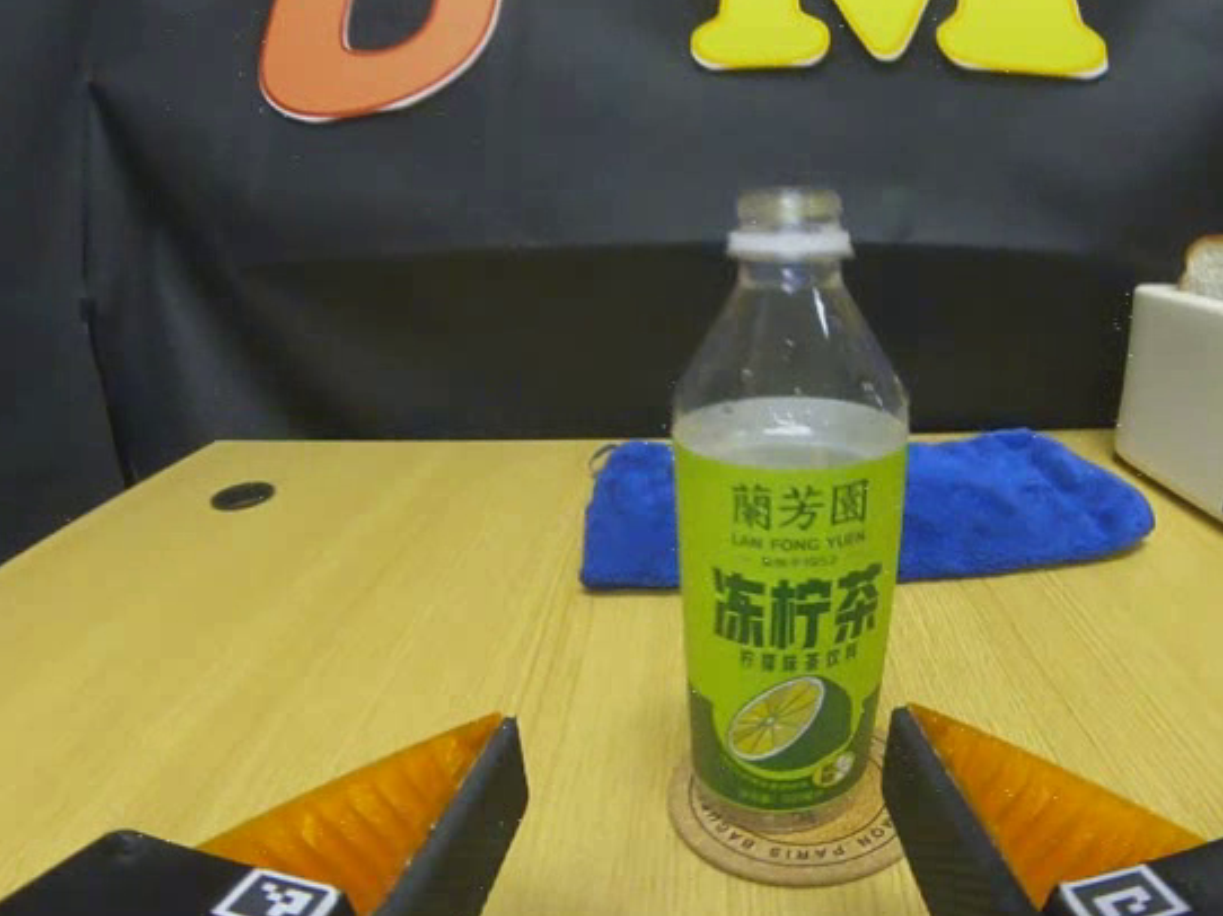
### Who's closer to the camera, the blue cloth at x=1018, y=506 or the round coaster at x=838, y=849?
The round coaster

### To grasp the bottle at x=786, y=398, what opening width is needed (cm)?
5.2 cm

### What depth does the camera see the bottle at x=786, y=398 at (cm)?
15.5 cm

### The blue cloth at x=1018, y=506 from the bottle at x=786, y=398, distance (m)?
0.290 m

